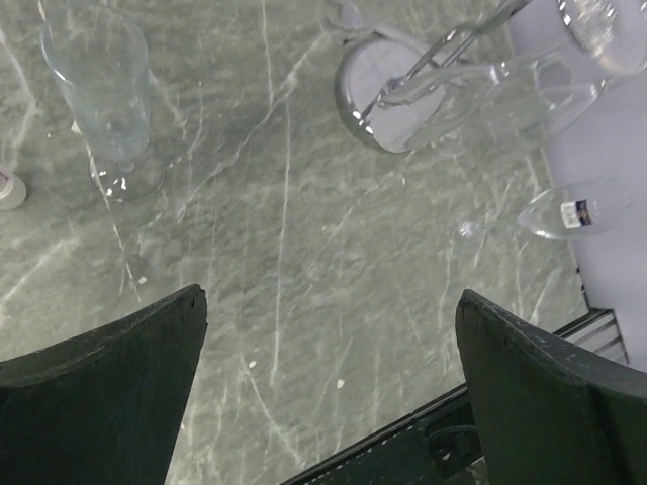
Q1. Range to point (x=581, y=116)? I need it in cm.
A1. 63.2 cm

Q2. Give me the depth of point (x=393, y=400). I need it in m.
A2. 0.529 m

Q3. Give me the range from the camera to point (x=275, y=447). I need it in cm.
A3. 47.4 cm

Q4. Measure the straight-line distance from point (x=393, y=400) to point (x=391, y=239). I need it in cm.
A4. 19.8 cm

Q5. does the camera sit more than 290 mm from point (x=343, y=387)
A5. yes

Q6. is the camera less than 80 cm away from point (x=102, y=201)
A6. yes

